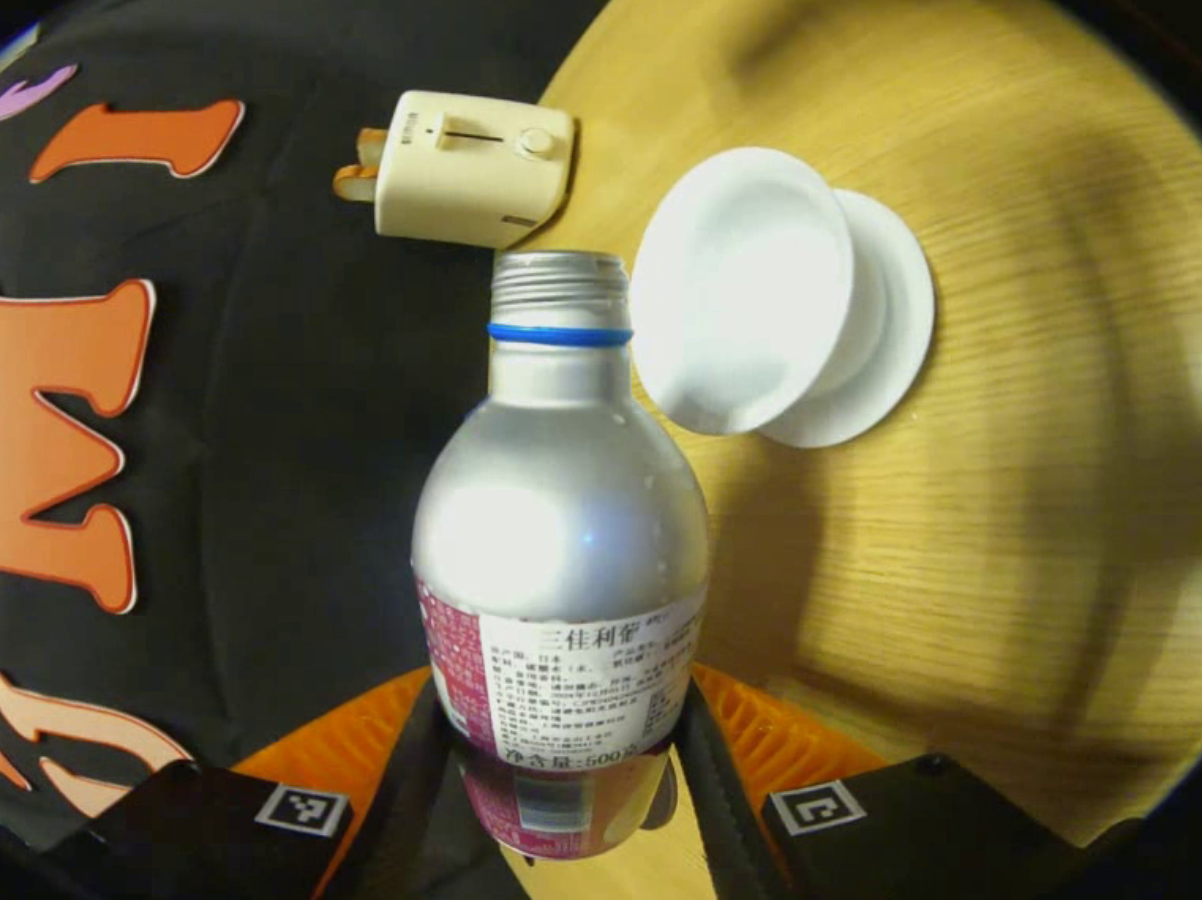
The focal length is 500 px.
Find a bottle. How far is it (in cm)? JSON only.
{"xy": [559, 556], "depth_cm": 7.7}
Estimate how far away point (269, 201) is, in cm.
41.6
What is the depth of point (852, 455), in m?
0.142
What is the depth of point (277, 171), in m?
0.403
